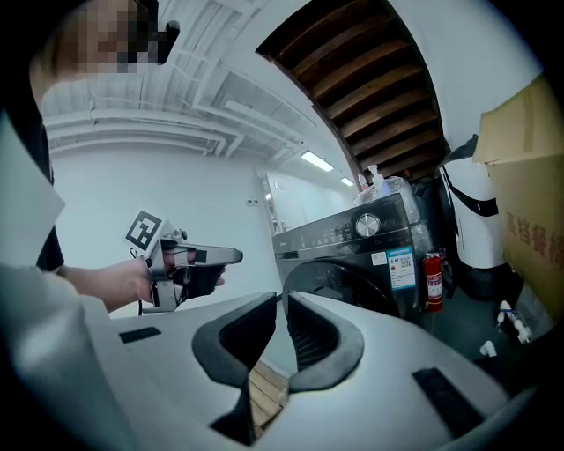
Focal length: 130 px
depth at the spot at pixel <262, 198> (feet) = 7
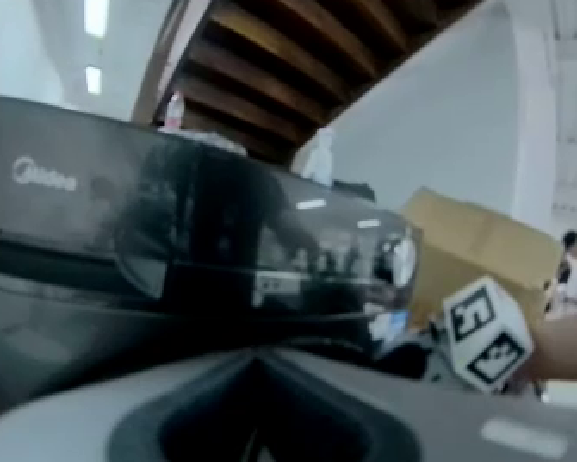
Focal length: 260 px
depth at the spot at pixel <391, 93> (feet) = 6
